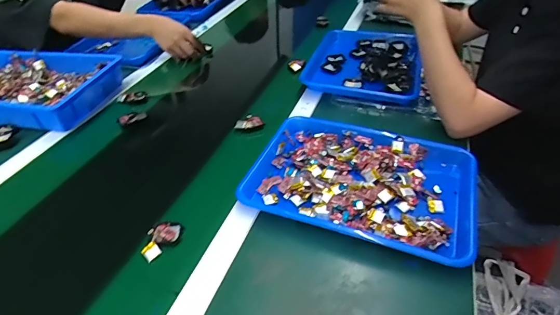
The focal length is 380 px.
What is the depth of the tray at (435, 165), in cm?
59.3
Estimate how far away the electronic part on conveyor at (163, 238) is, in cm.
53.7
